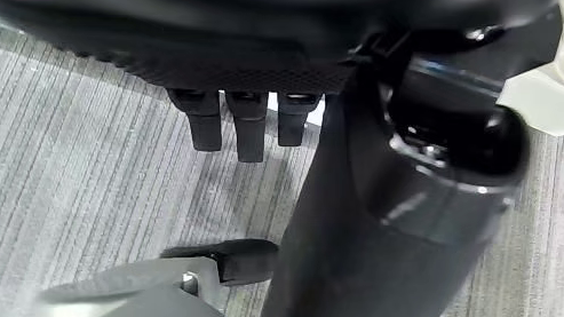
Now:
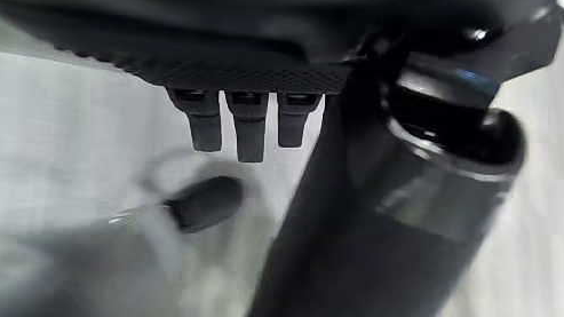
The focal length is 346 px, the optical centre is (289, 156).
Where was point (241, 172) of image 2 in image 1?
hidden
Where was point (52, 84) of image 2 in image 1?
[133, 111]
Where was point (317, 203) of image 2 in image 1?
on the gripper
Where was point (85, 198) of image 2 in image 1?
[140, 223]
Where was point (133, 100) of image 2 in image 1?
hidden
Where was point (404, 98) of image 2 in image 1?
on the gripper
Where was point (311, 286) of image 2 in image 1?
on the gripper
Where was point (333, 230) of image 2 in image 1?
on the gripper
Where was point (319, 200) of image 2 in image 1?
on the gripper
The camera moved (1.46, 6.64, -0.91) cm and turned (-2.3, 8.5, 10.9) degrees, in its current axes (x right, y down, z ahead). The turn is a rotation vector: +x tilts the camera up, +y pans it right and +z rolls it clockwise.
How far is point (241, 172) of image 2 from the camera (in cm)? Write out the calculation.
In image 1: hidden, so can't triangulate
Depth by eye ≈ 56.6 cm
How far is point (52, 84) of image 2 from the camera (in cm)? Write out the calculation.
In image 1: (133, 111)
Lens distortion: small
With the camera's turn undone = (133, 111) rotated by (2.3, -8.5, -10.9) degrees = (58, 131)
Parallax in y = 131 − 84 = 47 px
Pixels from centre = 131 − 156 = -25 px
Depth = (focal length × move down − pixels from centre × move ahead) ÷ parallax = (346 × 6.64 − (-25) × (-0.91)) ÷ 47 = (2297.44 − 22.75) ÷ 47 = 2274.69 ÷ 47 = 48.4 cm
